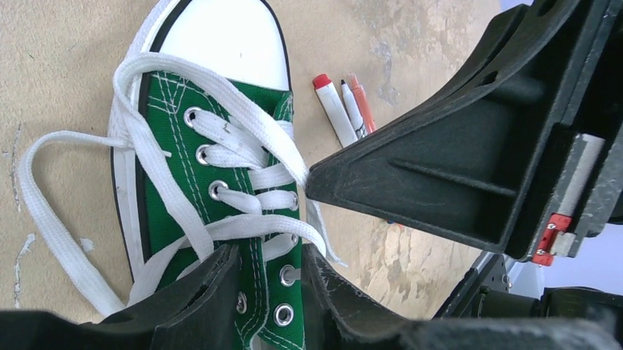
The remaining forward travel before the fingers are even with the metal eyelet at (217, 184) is 2.3 centimetres.
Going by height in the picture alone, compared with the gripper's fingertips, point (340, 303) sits lower.
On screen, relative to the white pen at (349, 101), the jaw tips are lower.
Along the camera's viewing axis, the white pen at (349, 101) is 26.8 centimetres out.
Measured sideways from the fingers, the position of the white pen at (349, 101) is 5.6 centimetres to the right.
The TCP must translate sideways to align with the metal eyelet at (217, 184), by 2.3 centimetres to the left.
